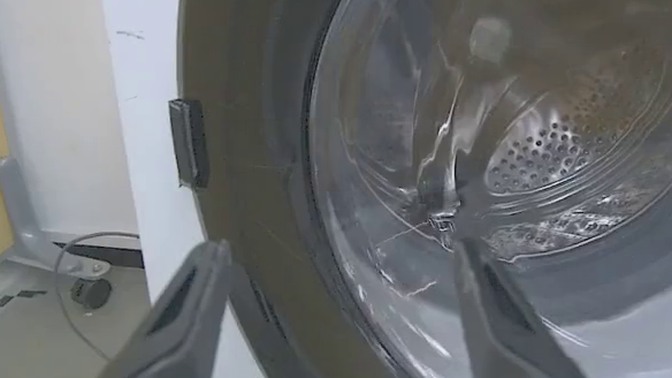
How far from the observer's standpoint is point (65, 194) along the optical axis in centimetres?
108.2

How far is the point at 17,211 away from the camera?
1.048 meters

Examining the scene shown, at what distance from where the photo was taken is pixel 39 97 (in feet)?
3.302

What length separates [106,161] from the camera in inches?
40.93

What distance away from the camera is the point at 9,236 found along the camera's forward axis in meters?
1.043
